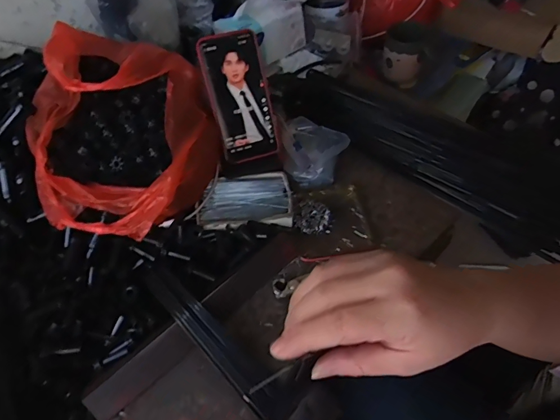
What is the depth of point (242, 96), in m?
0.547
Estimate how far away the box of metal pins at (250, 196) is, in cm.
56.9
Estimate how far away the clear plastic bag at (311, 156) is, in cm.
62.7
